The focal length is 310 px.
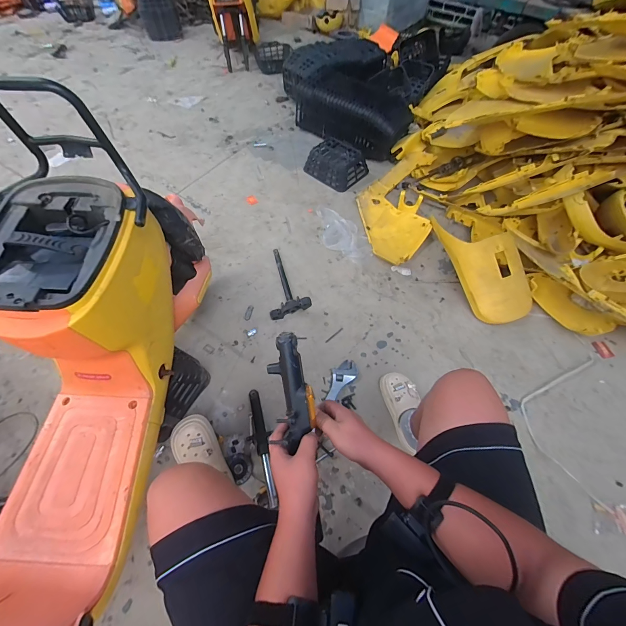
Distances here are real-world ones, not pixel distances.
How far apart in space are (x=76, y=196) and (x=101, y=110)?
1988mm

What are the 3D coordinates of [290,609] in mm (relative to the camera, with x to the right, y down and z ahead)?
(-26, 337, 349)

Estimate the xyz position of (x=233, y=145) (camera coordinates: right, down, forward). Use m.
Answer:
(-0.496, -1.043, 1.916)

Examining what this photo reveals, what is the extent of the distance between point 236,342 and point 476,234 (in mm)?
1206

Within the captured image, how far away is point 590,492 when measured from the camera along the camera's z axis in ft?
3.026

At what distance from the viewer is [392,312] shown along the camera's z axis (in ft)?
4.161

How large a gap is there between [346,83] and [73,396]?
6.550 ft

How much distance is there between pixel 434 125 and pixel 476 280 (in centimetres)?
109.4

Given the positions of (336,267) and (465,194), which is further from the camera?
(465,194)

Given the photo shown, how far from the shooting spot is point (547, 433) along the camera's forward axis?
3.352ft

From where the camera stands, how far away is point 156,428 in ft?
2.575

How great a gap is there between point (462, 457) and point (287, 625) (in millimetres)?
368

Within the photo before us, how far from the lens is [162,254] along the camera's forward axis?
76.7 centimetres

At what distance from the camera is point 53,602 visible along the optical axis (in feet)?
1.738

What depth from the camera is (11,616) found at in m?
0.485

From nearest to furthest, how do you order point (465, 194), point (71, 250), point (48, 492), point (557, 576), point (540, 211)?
point (557, 576) < point (71, 250) < point (48, 492) < point (540, 211) < point (465, 194)

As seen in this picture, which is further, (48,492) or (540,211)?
(540,211)

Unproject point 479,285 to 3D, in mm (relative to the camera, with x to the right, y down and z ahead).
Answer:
(669, -110, 1234)

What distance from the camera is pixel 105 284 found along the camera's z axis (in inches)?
22.73

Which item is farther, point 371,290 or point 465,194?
point 465,194

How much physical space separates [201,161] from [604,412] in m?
2.213

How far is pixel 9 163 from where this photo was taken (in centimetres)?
177.4

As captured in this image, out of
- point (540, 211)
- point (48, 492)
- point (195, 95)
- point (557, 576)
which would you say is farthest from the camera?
point (195, 95)
